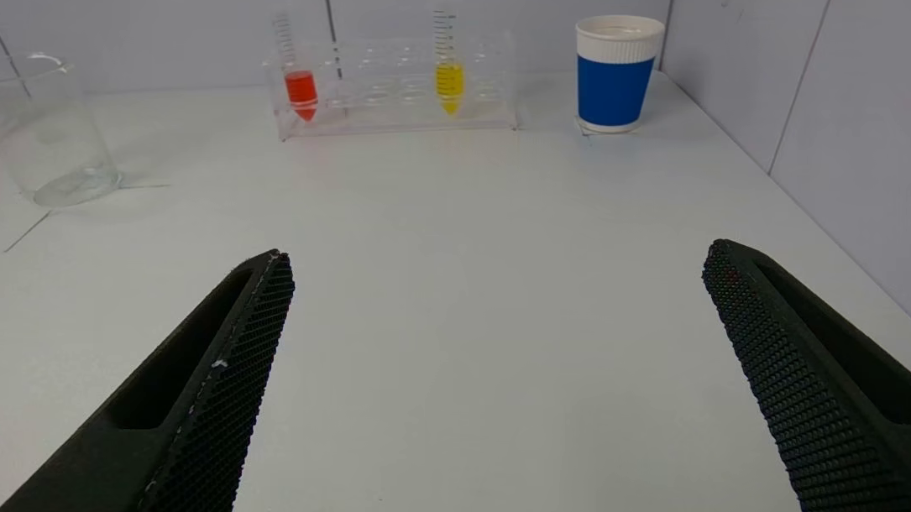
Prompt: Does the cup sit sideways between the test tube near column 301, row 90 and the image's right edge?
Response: Yes

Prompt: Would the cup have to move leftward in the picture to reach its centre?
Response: Yes

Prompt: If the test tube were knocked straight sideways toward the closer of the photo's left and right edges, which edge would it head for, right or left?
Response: Left

